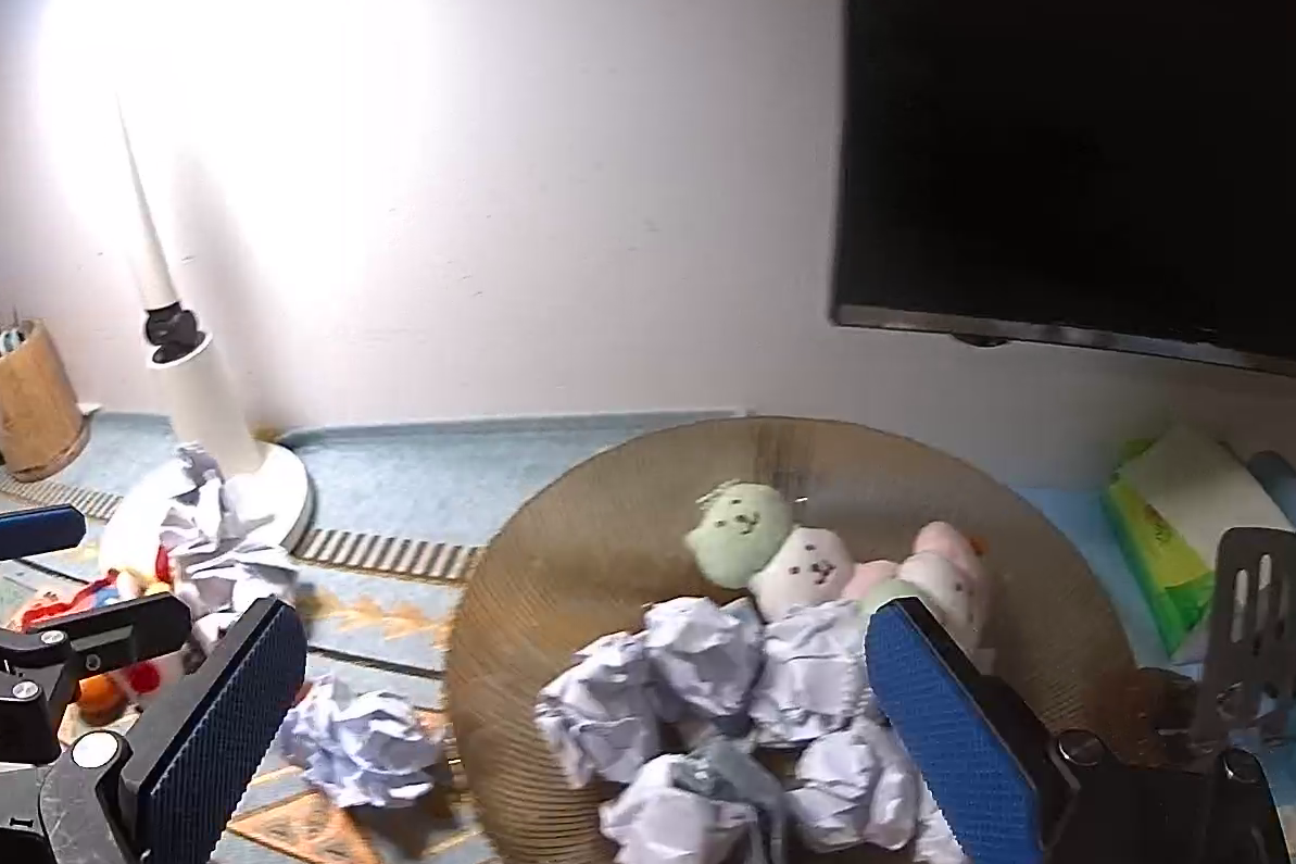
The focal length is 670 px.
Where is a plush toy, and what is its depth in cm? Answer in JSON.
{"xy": [745, 521], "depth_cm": 26.4}
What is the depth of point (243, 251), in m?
0.37
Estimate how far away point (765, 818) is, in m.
0.16
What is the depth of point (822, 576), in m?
0.24
